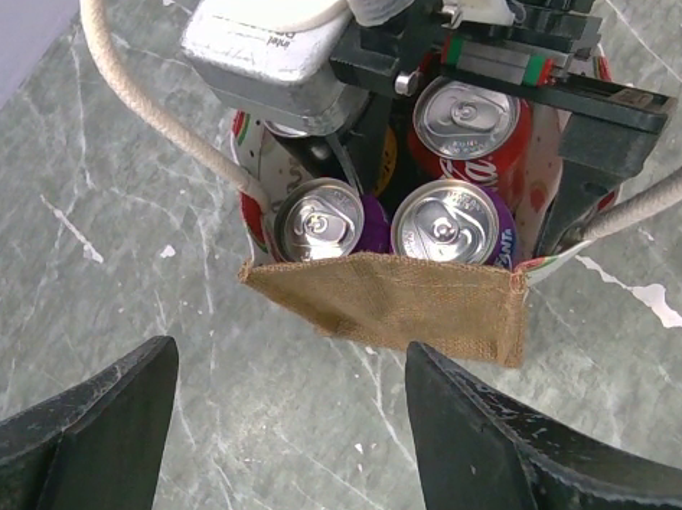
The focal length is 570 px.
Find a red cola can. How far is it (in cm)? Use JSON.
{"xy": [467, 134], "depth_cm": 29.3}
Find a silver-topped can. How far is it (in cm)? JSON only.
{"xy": [459, 221], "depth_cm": 28.2}
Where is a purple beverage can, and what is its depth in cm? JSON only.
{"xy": [323, 221], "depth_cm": 30.7}
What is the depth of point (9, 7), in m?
0.53
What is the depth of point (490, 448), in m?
0.09
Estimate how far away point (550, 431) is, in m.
0.09
